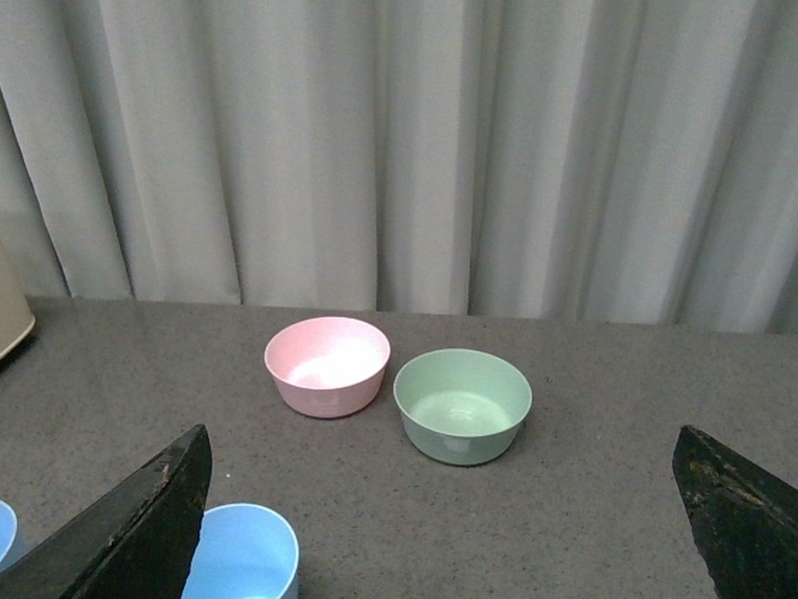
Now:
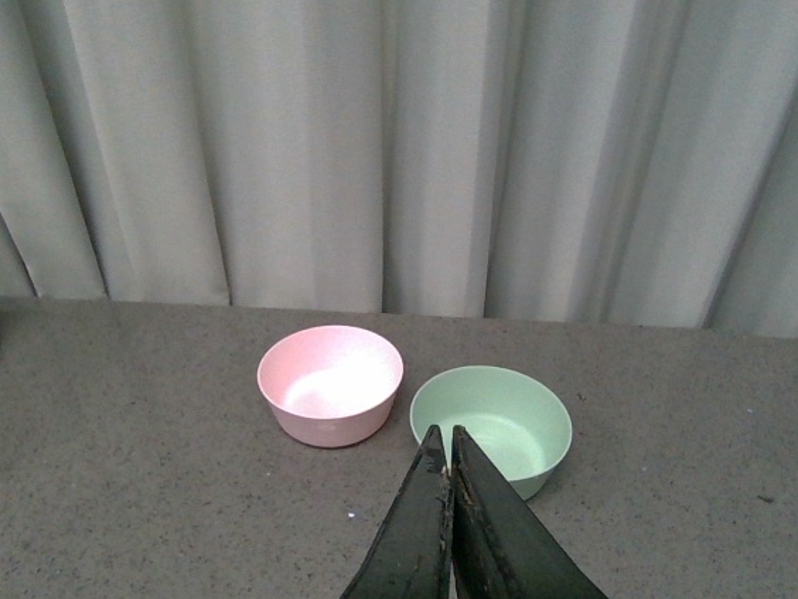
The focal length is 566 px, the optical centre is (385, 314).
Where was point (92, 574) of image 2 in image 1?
hidden
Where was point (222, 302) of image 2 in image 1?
[235, 301]
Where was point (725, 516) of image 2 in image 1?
[664, 473]
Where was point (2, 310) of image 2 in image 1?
[41, 308]
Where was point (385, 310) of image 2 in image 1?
[379, 309]
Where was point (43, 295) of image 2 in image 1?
[76, 296]
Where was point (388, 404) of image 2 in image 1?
[376, 382]
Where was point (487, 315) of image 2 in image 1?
[470, 313]
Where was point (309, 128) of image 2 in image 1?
[311, 146]
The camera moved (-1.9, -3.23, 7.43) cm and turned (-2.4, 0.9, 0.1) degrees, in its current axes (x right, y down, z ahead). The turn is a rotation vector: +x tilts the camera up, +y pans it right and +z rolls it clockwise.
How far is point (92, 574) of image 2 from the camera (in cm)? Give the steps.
Match in image 1: hidden, so can't triangulate
Depth by eye ≈ 36.0 cm
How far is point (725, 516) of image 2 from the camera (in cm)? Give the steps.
Match in image 1: (664, 473)
Lens distortion: small
With the camera's turn undone = (664, 473) rotated by (2.4, -0.9, -0.1) degrees = (650, 446)
Shift in x = 650 - 725 = -75 px
Pixels from centre = 650 - 385 = 265 px
Depth = (focal length · move right - pixels from centre · move ahead) / shift = (566 · (-1.9) - 265 · 7.43) / (-75) = (-1075.4 - 1968.95) / (-75) = -3044.35 / (-75) = 40.6 cm
